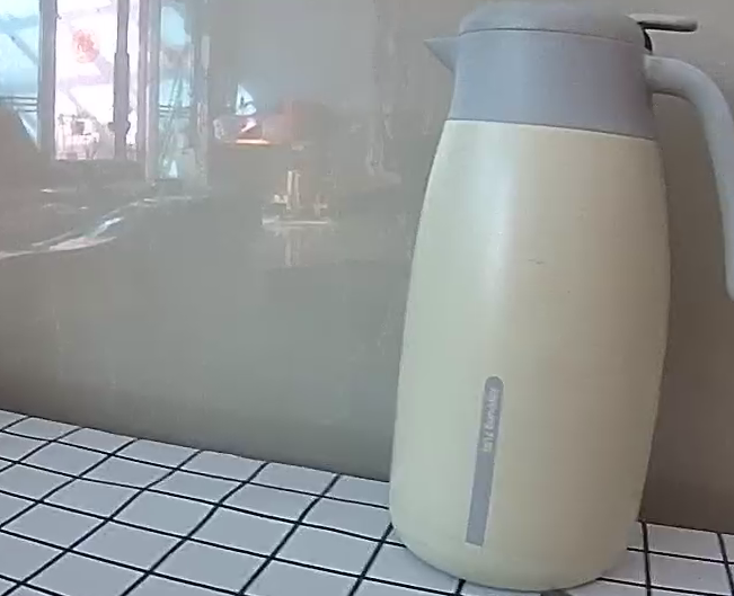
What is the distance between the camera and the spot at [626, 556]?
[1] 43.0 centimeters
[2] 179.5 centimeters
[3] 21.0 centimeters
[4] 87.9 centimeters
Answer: [1]
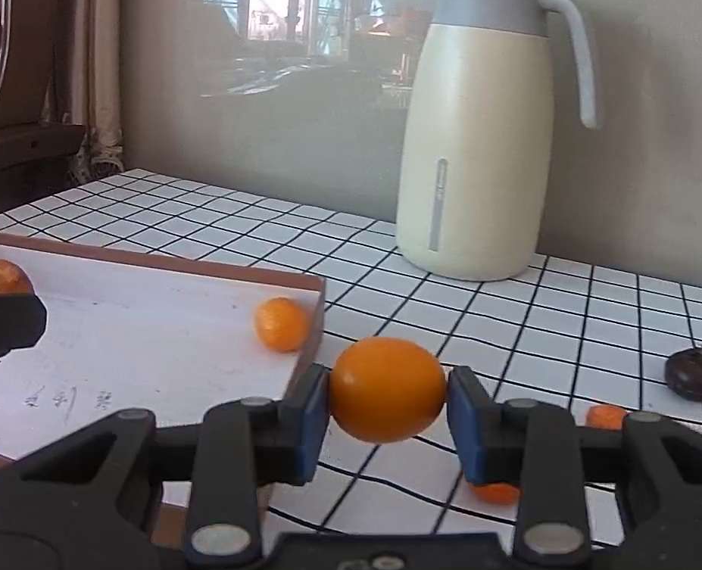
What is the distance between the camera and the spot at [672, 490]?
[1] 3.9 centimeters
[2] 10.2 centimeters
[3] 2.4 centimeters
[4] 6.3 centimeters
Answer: [4]
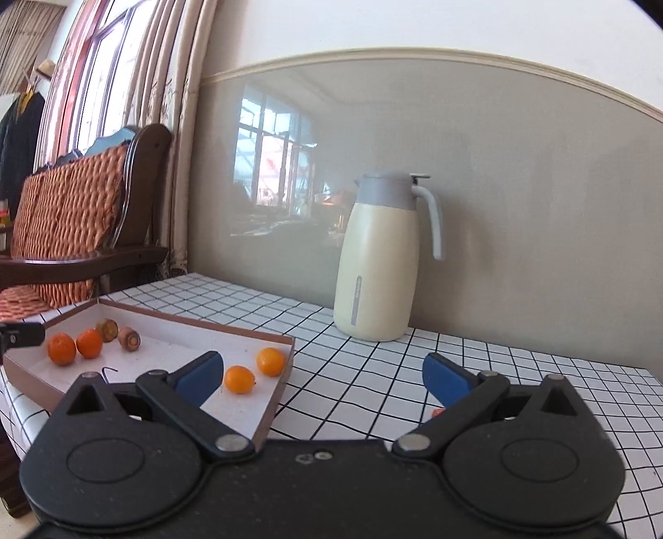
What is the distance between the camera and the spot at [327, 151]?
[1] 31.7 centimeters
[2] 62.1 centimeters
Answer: [2]
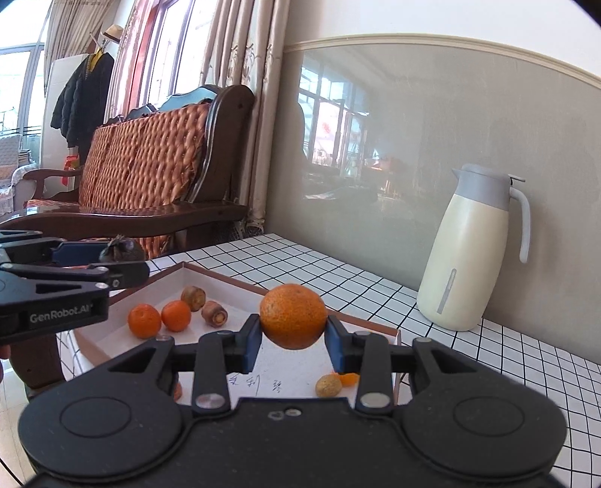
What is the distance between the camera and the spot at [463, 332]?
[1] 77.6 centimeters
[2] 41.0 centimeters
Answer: [2]
